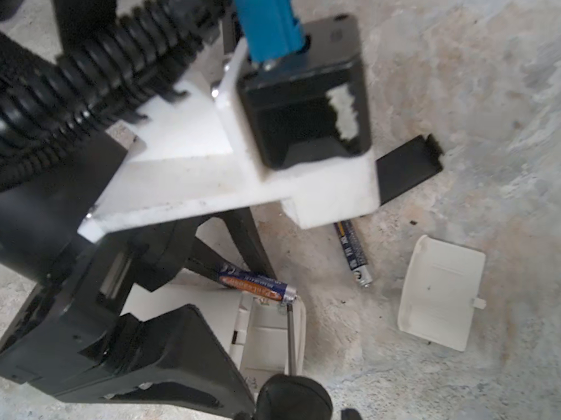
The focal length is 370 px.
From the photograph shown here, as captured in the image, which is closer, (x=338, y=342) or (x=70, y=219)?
(x=70, y=219)

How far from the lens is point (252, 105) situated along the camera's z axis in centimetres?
8.4

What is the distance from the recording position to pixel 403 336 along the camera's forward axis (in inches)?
7.68

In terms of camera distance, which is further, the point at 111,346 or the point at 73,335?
the point at 111,346

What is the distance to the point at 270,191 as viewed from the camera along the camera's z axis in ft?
0.324

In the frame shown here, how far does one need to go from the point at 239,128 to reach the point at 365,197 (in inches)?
1.52

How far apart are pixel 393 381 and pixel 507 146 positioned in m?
0.136

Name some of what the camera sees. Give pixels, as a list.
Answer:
- remote [267, 331]

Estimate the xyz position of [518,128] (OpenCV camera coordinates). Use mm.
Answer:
(134, -42, 207)

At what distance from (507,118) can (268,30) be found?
0.608 feet

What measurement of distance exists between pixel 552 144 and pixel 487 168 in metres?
0.035

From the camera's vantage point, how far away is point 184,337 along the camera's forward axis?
12.1cm

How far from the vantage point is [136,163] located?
0.119 meters

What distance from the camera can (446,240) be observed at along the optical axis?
0.202 m

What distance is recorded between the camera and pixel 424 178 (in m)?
0.211

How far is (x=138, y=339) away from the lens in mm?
126

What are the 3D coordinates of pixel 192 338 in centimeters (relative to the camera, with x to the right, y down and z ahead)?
(-3.0, 4.0, 12.4)

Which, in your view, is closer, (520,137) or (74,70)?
(74,70)
